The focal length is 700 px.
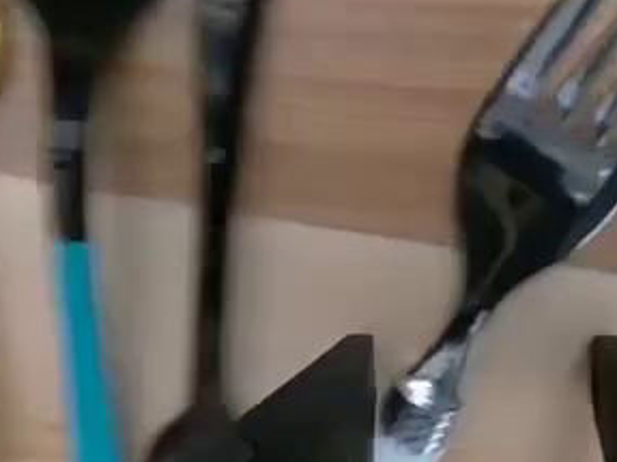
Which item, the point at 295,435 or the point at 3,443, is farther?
the point at 3,443

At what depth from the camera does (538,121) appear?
0.097m

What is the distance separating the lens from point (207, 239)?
117 mm

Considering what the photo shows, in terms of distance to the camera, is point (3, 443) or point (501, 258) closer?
point (501, 258)

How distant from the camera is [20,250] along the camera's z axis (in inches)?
4.98

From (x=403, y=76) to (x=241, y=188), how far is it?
0.031m

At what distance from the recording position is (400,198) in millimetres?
108

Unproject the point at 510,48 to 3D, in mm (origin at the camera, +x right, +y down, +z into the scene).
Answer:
(29, -26, 96)

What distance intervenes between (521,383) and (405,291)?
27 mm

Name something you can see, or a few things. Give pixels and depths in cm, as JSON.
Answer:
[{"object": "shiny silver fork", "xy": [587, 136], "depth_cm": 9.6}]

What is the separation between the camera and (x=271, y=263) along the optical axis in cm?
11.7

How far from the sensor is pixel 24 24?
10.9 cm

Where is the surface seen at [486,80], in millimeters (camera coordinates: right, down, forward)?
(26, -22, 98)

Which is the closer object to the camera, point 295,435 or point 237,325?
point 295,435

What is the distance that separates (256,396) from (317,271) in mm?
28

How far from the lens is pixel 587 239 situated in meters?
0.103

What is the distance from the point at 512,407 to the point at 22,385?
90 mm

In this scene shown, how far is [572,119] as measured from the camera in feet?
0.315
